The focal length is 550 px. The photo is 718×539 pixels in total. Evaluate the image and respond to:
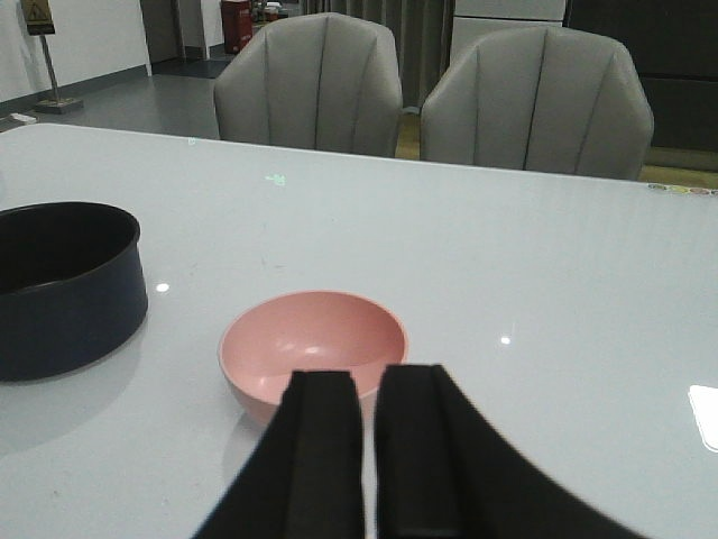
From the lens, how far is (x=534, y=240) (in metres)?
0.656

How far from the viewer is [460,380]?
0.441 m

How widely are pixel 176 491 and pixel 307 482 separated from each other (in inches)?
12.46

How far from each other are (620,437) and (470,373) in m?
0.115

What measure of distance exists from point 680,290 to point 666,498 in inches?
10.80

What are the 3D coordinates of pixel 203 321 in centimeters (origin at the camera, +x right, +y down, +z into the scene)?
(-14.8, 5.9, 51.1)

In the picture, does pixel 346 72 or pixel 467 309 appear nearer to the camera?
pixel 467 309

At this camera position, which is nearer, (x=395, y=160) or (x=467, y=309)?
(x=467, y=309)

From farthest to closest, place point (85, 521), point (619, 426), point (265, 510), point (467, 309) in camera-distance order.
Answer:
point (467, 309) → point (619, 426) → point (85, 521) → point (265, 510)

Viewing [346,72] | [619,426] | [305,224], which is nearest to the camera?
[619,426]

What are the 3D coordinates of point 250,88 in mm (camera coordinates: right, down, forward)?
(-268, -403, 1314)

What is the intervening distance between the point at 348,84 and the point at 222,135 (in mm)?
329

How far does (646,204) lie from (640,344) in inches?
12.91

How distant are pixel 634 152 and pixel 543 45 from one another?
0.307 metres

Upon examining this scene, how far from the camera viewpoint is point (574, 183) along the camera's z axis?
2.670ft

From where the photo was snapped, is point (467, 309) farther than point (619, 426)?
Yes

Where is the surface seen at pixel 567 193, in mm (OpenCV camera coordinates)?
(288, -90, 780)

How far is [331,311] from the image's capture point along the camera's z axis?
458 mm

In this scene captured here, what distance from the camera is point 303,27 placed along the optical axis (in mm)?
1317

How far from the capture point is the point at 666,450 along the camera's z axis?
1.249 ft

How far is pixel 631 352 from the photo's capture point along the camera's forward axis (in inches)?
18.67

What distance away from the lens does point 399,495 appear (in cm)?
7.9

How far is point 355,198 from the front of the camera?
77.3 centimetres
